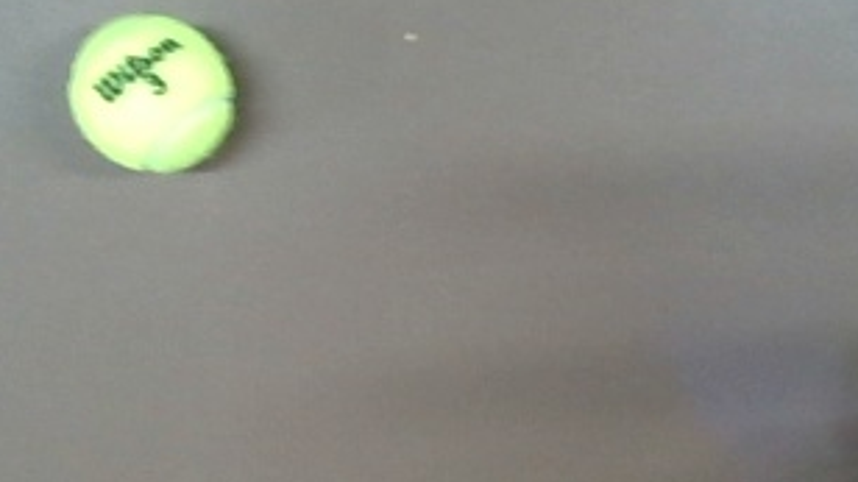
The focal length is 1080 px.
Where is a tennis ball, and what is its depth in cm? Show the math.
Position in the image: (151, 87)
Endpoints: (68, 93), (232, 93)
Size in the image = 232 − 68 = 164 px
True size ≈ 6.9 cm
Depth = focal length × true size ÷ size in the image = 1080 × 6.9 ÷ 164 = 45.4 cm
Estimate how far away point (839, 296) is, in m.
0.59
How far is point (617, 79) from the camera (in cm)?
54.2
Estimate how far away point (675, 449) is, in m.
0.60
